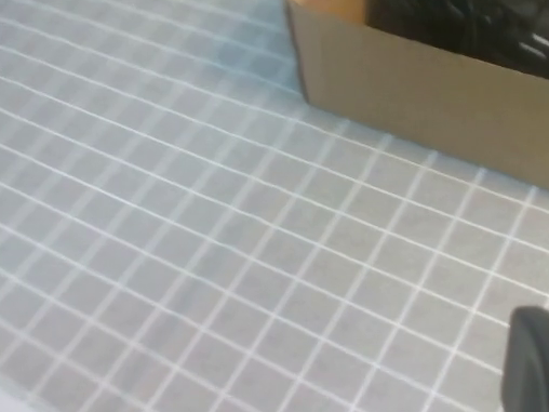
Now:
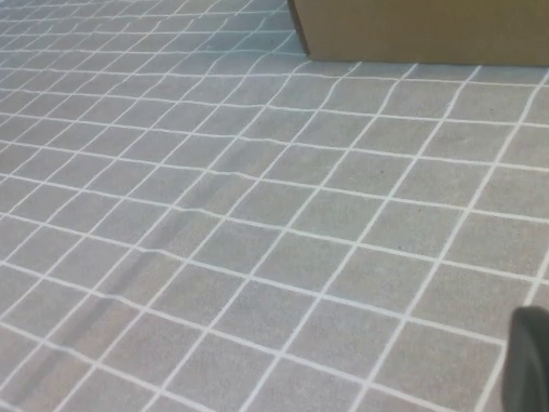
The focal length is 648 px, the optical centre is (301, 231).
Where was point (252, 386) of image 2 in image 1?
[280, 401]
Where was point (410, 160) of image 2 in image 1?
[382, 233]
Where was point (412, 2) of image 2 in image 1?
[396, 103]
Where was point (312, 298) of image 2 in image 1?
[316, 341]
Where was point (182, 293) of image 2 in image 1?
[225, 321]
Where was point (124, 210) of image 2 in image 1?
[169, 233]
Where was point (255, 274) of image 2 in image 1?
[276, 314]
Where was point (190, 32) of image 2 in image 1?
[198, 31]
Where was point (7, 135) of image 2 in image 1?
[41, 119]
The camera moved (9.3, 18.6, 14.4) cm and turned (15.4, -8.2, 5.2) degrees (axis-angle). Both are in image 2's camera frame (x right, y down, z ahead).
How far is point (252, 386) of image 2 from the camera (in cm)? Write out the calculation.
In image 1: (280, 401)
Lens distortion: small
With the camera's turn undone = (280, 401) rotated by (-15.4, 8.2, -5.2) degrees = (403, 606)
Parallax in y = 606 - 386 = 220 px
Pixels from centre = 606 - 231 = 375 px
Depth = (focal length * move down - pixels from centre * move ahead) / parallax = (648 * 18.6 - 375 * 14.4) / 220 = (12052.8 - 5400) / 220 = 6652.8 / 220 = 30.2 cm
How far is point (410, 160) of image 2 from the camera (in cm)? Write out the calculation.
In image 1: (382, 233)
Lens distortion: small
With the camera's turn undone = (382, 233) rotated by (-15.4, 8.2, -5.2) degrees = (492, 402)
Parallax in y = 402 - 160 = 242 px
Pixels from centre = 402 - 231 = 171 px
Depth = (focal length * move down - pixels from centre * move ahead) / parallax = (648 * 18.6 - 171 * 14.4) / 242 = (12052.8 - 2462.4) / 242 = 9590.4 / 242 = 39.6 cm
